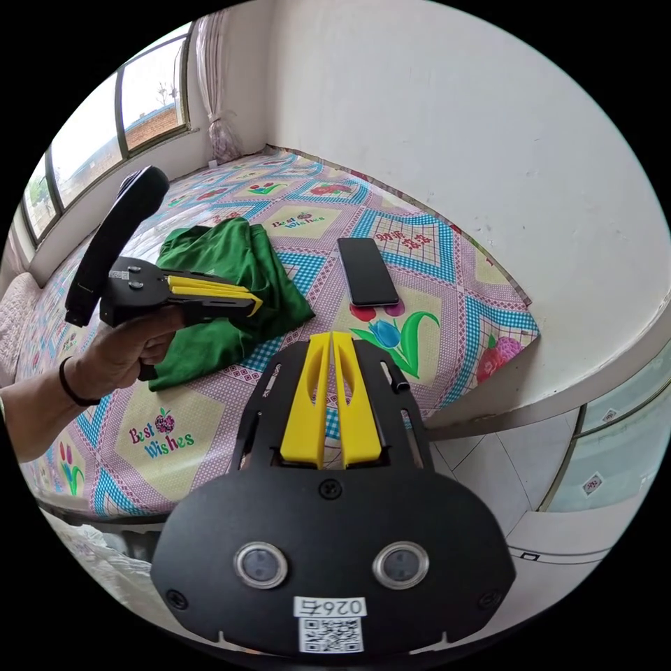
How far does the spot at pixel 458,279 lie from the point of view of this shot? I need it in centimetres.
The camera is 45.1 cm from the spot at pixel 458,279.
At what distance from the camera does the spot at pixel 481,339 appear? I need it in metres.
I'd say 0.393 m.
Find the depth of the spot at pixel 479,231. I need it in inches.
Estimated at 16.6 in.
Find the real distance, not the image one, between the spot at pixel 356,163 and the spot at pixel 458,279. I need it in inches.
I'd say 28.2 in.
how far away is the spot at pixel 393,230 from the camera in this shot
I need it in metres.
0.527 m.
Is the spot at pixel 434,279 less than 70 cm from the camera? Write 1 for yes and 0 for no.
1
